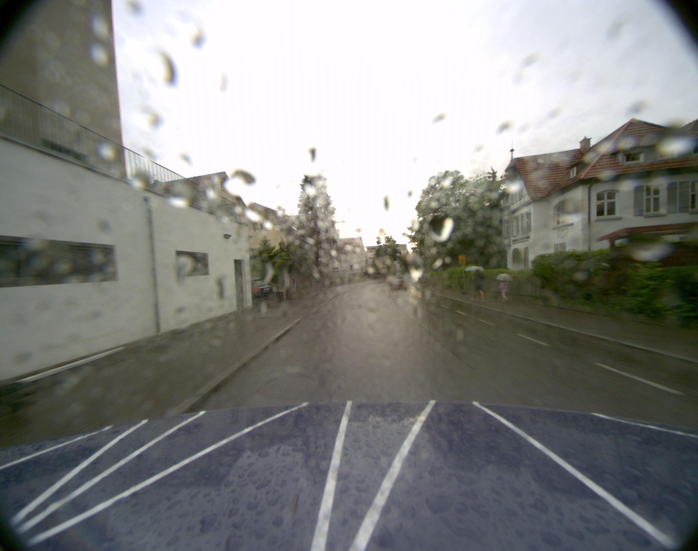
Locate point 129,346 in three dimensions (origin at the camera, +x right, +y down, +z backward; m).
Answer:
(-4.79, 1.47, -5.30)

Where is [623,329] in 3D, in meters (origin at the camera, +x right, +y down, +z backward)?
(7.21, 1.36, -6.48)

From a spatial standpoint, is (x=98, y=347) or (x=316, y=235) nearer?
(x=98, y=347)

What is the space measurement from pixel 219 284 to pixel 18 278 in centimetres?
425

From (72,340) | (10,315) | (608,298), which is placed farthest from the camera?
(608,298)

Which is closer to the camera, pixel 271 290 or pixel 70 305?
pixel 70 305

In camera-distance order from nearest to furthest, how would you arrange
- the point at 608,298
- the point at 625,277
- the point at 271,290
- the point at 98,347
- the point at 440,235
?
the point at 98,347 < the point at 625,277 < the point at 608,298 < the point at 271,290 < the point at 440,235

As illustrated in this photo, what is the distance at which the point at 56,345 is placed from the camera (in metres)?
4.06

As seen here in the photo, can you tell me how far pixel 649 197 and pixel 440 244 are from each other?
1838 centimetres

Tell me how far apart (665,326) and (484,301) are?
6.10 meters

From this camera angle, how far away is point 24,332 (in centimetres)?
368

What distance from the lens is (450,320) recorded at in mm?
8658

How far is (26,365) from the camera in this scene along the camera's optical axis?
3.68 m

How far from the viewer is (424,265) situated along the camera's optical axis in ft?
132

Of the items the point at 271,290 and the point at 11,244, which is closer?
the point at 11,244

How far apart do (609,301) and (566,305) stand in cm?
152

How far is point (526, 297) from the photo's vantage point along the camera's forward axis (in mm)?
11013

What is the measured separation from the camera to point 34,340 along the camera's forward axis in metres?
3.78

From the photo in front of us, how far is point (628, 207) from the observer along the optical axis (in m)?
16.7

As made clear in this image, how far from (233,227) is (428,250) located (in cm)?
3004

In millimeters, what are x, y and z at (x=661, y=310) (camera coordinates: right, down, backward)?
(7498, 764, -5900)

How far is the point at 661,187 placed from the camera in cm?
1627

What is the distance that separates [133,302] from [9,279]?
2.47 metres
